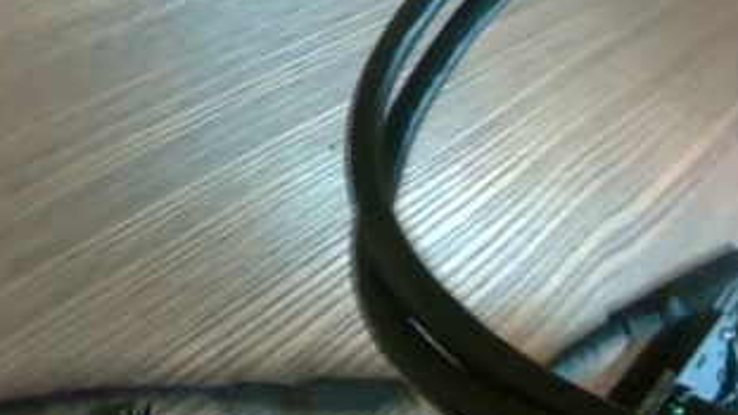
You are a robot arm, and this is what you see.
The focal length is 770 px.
Query: What is the depth value of the surface at x=584, y=382 (cm)? No need to be exact.
Result: 44
Query: What is the depth value of the surface at x=198, y=347 (cm)? No need to be exact.
Result: 22
Query: What is the depth value of the surface at x=27, y=67 (cm)? No need to be exact.
Result: 17
Query: What is the depth value of the surface at x=646, y=406 (cm)? No need to be exact.
Result: 46
Query: What is the depth value of the surface at x=174, y=93 (cm)? No need to be exact.
Result: 20
Query: What is the depth value of the surface at x=468, y=157 (cm)? No need to be exact.
Result: 30
Query: Estimate how far from the lens the surface at x=338, y=354 is. Measure in cm. No need to be exact.
Result: 27
